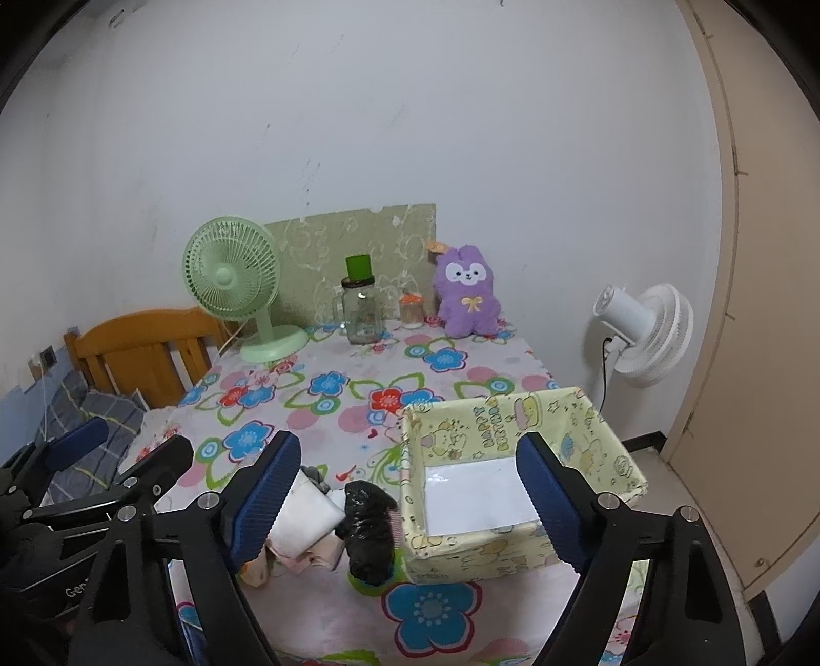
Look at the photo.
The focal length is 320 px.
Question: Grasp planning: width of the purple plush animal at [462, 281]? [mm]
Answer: 117 mm

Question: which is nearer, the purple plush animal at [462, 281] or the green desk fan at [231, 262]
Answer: The green desk fan

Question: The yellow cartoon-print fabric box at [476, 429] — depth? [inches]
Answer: 12.5 in

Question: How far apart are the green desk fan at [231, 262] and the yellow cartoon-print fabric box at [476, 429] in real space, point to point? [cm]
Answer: 50.0 cm

